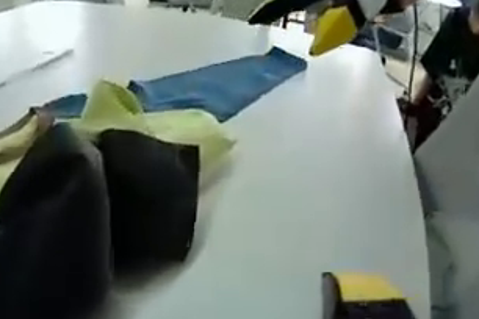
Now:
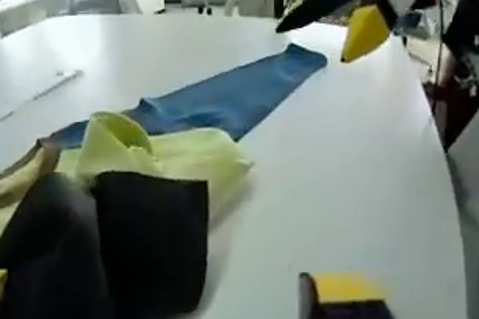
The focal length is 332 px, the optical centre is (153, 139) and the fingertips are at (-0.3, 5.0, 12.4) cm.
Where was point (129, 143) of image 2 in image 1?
[127, 109]
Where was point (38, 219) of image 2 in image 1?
[43, 167]
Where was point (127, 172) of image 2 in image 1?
[129, 131]
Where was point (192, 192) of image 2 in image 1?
[186, 156]
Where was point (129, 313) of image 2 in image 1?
[123, 259]
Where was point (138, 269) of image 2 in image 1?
[136, 216]
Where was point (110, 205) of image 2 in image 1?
[112, 159]
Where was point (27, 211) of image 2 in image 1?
[30, 163]
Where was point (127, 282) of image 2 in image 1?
[125, 228]
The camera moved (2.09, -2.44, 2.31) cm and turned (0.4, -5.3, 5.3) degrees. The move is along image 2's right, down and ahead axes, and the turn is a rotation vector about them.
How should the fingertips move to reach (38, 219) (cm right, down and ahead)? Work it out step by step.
Match in image 1: (43, 167)
Lens distortion: too large to triangulate
Depth by eye ≈ 16.8 cm
Right of the camera ≈ -6.2 cm
Down from the camera ≈ 4.4 cm
From the fingertips = (right, down, depth) − fingertips = (-6.2, 4.4, 16.8) − (-0.3, 5.0, 12.4) = (-5.9, -0.6, 4.4) cm
Would the fingertips close on that exact spot? no
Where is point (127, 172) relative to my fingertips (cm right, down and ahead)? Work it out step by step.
Match in image 1: (129, 131)
Lens distortion: small
Without the rotation = (129, 131) rotated by (-0.4, 5.3, -5.3) degrees = (159, 134)
Parallax in y = 134 − 172 = -38 px
Pixels from centre = 134 − 139 = -5 px
Depth = (focal length × move down − pixels from centre × move ahead) ÷ parallax = (332 × (-2.44) − (-5) × 2.31) ÷ (-38) = (-810.08 − (-11.55)) ÷ (-38) = -798.53 ÷ (-38) = 21.0 cm
Right of the camera = (x − centre x) × depth ÷ focal length = (127 − 153) × 21.0 ÷ 332 = -1.6 cm
Down from the camera = (y − centre y) × depth ÷ focal length = (172 − 139) × 21.0 ÷ 332 = 2.1 cm
From the fingertips = (right, down, depth) − fingertips = (-1.6, 2.1, 21.0) − (-0.3, 5.0, 12.4) = (-1.3, -2.9, 8.6) cm
Would the fingertips close on that exact spot? no
